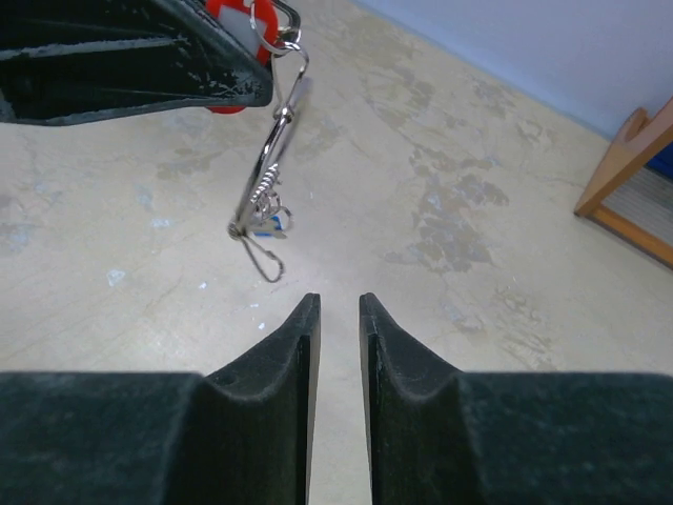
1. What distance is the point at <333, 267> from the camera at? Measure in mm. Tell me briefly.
Relative to the camera, the point at <333, 267> sits at a depth of 421 millimetres.
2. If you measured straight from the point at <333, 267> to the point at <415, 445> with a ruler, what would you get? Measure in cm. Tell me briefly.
As the crow flies, the point at <333, 267> to the point at <415, 445> is 36.8 centimetres.
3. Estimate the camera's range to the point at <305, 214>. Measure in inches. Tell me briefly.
In camera coordinates, the point at <305, 214> has a depth of 17.6 inches.
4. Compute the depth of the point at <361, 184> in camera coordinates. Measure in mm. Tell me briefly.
The point at <361, 184> has a depth from the camera of 472 millimetres.
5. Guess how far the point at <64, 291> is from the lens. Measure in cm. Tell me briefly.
The range from the camera to the point at <64, 291> is 38.6 centimetres.
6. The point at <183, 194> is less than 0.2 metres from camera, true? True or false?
False
